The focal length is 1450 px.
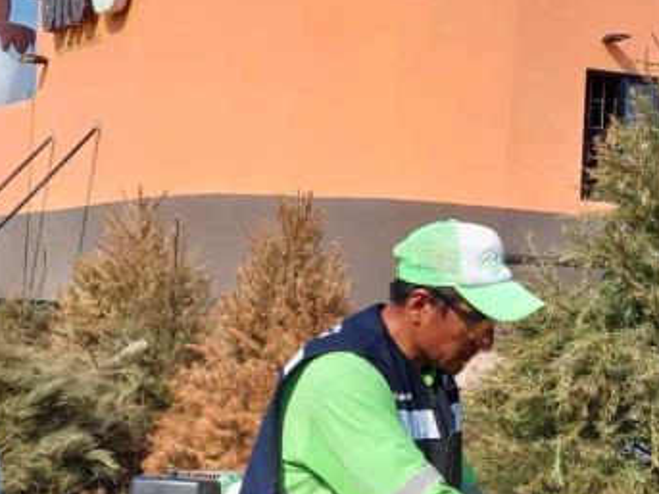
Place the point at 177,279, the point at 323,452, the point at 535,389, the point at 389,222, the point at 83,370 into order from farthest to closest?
the point at 389,222
the point at 177,279
the point at 83,370
the point at 535,389
the point at 323,452

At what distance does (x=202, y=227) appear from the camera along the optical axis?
1320cm

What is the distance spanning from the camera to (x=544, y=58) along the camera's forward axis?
12940 mm

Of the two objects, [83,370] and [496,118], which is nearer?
[83,370]

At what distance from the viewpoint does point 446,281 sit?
10.7ft

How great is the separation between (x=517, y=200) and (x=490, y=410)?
282 inches

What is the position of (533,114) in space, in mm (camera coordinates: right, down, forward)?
(1803, -1171, 12884)

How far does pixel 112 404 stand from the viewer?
25.6 ft

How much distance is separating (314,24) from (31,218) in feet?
16.5

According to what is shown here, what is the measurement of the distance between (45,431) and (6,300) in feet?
9.33

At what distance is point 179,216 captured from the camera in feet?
43.7

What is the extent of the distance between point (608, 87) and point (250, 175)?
338 centimetres

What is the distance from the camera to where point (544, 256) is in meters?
6.20

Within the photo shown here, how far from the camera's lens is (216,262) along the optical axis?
42.5 feet

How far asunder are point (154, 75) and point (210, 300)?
15.4ft

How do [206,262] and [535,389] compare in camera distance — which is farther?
[206,262]

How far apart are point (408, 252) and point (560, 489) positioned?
2374mm

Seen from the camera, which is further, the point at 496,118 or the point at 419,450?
the point at 496,118

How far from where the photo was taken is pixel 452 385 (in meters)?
3.60

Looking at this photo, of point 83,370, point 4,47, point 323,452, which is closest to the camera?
point 323,452

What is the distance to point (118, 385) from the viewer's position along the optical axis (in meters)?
8.10

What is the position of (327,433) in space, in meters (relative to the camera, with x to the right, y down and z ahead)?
(0.00, 0.41, 3.19)

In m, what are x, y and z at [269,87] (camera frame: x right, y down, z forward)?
(-0.53, -1.41, 13.03)
